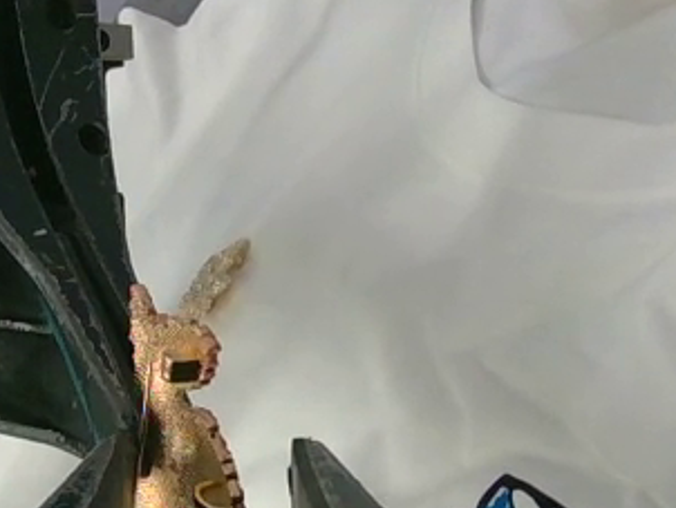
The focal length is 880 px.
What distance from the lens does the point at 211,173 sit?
42.5cm

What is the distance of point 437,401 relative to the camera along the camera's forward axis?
26.7 centimetres

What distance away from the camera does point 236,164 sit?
41.4 cm

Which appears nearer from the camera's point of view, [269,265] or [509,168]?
[509,168]

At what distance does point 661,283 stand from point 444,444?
75mm

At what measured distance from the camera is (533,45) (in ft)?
1.042

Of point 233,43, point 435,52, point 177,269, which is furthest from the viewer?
point 233,43

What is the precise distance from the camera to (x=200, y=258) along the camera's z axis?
0.396 m

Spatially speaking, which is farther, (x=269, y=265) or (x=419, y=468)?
(x=269, y=265)

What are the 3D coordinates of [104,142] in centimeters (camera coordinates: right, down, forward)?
(-5.5, -2.6, 20.3)

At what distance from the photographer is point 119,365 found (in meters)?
0.159

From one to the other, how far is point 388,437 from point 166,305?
158 millimetres

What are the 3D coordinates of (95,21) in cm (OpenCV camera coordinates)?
(-5.9, -5.6, 21.3)

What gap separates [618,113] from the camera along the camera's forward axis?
0.908 ft

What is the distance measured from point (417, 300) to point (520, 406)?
0.193ft

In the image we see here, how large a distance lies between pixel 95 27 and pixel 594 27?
0.167 m

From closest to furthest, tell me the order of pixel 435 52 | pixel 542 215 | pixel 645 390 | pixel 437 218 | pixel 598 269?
pixel 645 390
pixel 598 269
pixel 542 215
pixel 437 218
pixel 435 52

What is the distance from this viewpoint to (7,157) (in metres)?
0.184

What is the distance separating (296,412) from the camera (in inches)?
12.06

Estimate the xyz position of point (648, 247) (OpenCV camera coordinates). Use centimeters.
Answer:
(8.1, -0.1, 24.5)

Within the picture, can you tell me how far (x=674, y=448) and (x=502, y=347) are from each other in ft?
0.203

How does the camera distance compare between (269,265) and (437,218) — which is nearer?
(437,218)

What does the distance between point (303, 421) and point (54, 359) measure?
14.1 cm
